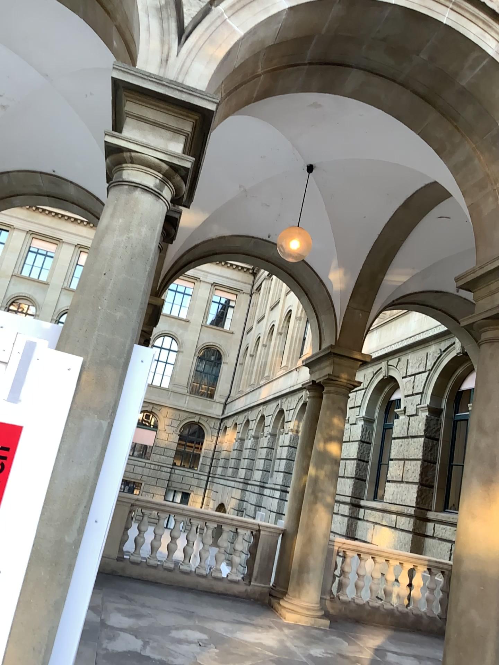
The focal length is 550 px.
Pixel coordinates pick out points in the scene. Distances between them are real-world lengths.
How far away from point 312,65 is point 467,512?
3.60 m

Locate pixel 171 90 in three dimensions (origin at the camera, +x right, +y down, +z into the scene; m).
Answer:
(-0.44, -1.33, 3.14)

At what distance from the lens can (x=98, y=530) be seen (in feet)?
10.3

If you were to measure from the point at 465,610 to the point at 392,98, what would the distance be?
13.2 feet

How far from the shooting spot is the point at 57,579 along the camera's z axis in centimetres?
269

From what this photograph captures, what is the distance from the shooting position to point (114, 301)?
2979 millimetres

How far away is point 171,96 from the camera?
3.14 m

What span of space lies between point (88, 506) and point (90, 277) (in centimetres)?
122

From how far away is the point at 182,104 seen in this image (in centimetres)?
318

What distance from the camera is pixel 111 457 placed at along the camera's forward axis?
2.96 meters

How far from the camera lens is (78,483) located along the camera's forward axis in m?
2.79

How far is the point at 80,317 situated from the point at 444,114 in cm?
343

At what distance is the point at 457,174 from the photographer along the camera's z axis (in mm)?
4816

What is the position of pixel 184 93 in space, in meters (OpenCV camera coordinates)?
(-0.37, -1.32, 3.16)

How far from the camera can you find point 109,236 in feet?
9.98

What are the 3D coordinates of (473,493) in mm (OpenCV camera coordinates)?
(1577, 1183, 3889)

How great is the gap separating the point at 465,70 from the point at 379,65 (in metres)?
0.68

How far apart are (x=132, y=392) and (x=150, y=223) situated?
3.20 feet
